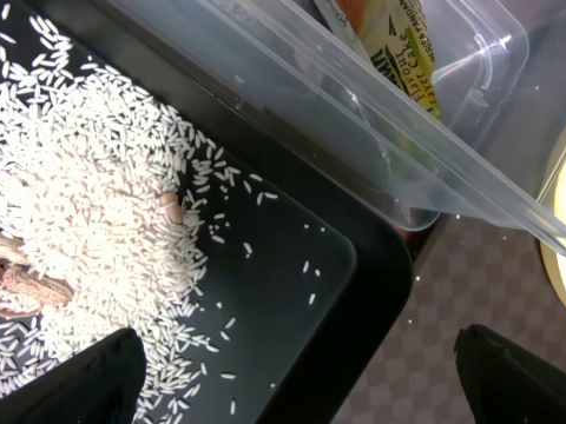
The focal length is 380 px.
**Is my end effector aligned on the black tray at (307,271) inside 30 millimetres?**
No

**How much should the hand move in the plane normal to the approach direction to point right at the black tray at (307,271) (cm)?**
Right 0.6 centimetres; down 4.5 centimetres

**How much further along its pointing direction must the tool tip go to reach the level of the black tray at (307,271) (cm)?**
9.8 centimetres

